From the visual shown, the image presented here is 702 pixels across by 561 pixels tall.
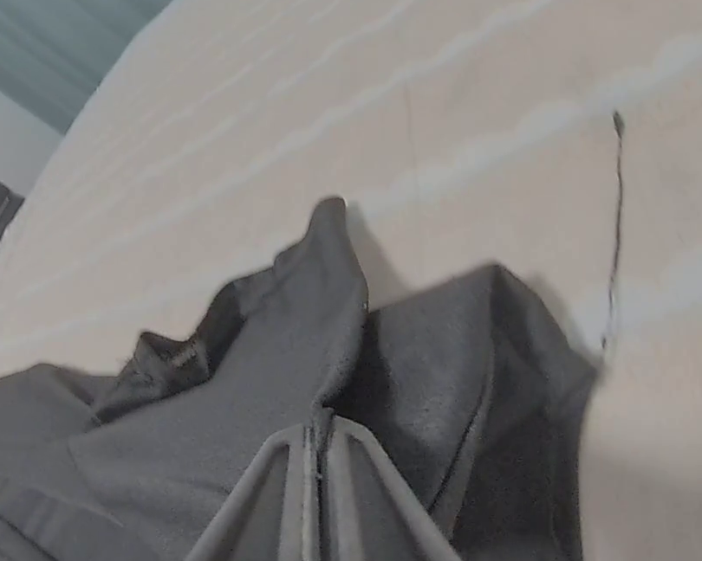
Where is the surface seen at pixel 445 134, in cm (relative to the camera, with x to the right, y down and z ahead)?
(4.2, -6.2, 18.7)

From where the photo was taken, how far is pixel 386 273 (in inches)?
6.88

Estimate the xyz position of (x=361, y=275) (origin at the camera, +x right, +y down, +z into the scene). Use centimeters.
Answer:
(0.4, -0.2, 17.0)

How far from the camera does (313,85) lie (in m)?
0.281

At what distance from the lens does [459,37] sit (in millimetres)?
207

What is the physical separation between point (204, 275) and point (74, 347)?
0.561 feet

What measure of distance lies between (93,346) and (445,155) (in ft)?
0.951

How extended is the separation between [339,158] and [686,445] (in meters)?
0.189

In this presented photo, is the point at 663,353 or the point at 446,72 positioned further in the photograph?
the point at 446,72

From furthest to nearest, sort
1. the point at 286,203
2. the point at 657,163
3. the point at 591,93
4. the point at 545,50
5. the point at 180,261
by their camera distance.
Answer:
1. the point at 180,261
2. the point at 286,203
3. the point at 545,50
4. the point at 591,93
5. the point at 657,163

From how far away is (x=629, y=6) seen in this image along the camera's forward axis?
15.0cm

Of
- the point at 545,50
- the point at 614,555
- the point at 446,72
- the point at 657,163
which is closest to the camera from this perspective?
the point at 614,555

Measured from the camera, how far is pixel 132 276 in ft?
1.060

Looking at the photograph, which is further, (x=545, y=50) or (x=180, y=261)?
(x=180, y=261)

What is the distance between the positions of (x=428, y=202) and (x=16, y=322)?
576mm

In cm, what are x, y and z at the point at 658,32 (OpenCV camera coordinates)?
(12.1, -8.9, 13.8)

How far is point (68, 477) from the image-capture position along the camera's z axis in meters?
0.222

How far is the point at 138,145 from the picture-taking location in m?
0.494

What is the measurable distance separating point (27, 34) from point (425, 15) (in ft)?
7.337

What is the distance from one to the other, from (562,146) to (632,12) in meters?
0.073

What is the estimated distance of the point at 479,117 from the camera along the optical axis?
17.9 cm

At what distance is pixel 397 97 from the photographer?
0.219m

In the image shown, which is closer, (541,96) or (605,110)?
(605,110)
